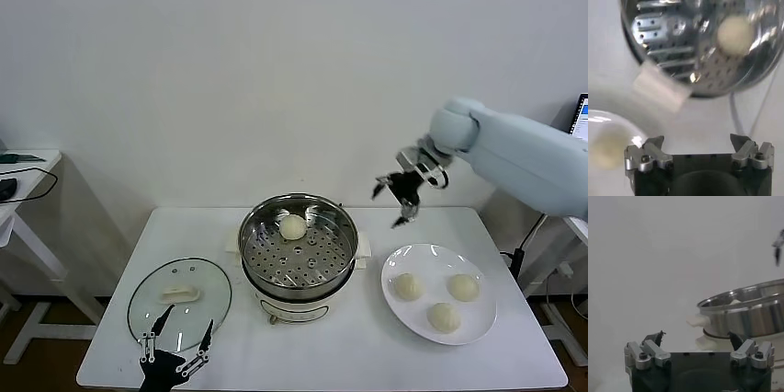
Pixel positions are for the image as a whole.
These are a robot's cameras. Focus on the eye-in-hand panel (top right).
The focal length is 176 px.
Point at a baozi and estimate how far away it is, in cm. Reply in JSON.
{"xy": [735, 34], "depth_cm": 32.2}
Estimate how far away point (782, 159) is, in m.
0.546
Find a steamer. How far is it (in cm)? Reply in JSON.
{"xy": [681, 58], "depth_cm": 33.4}
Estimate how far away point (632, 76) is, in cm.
44.3
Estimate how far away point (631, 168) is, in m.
0.148
